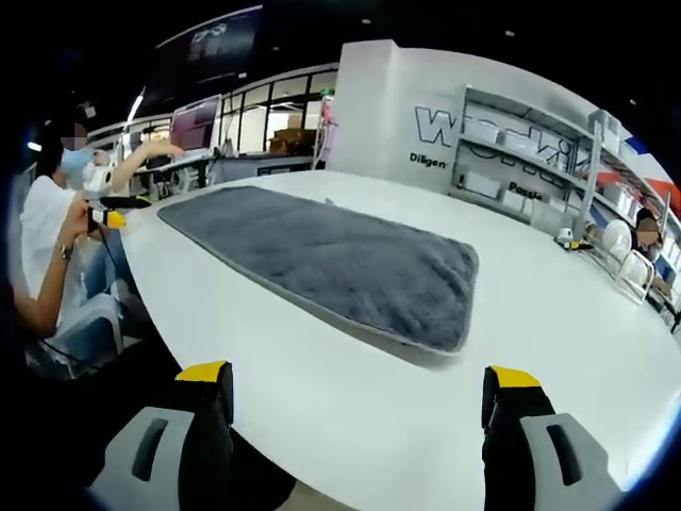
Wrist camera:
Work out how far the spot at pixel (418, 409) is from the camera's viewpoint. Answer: About 13.2 cm
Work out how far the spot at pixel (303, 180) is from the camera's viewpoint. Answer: About 89.1 cm
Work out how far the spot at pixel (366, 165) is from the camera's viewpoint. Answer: About 269.9 cm
